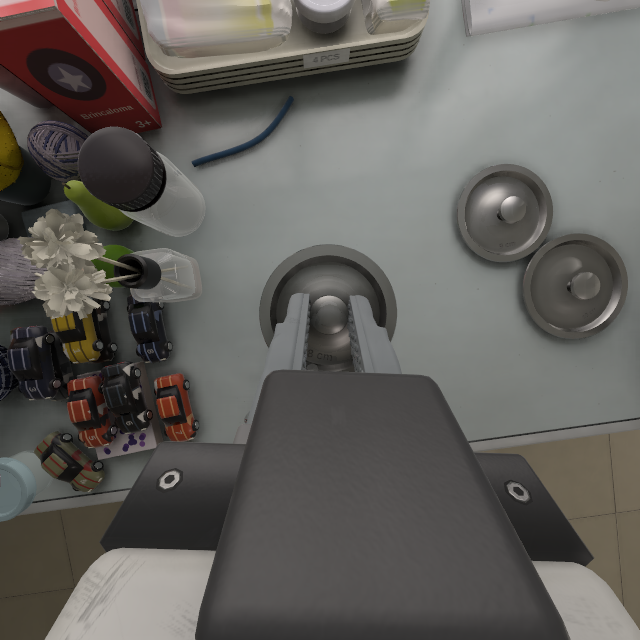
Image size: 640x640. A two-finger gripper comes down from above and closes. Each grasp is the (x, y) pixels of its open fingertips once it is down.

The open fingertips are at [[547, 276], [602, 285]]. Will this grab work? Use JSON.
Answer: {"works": true}

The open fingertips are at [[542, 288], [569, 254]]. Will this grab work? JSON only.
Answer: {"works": false, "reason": "misses"}

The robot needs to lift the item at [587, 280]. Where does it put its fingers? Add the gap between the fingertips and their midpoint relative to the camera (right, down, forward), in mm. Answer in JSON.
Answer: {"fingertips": [[573, 261], [574, 310]], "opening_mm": 48, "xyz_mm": [251, -33, 278]}

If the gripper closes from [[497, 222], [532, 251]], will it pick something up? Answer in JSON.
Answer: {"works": false, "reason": "finger_hits_object"}

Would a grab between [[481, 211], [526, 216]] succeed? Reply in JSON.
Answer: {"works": true}

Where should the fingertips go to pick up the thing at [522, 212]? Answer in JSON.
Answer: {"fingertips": [[494, 191], [513, 235]]}

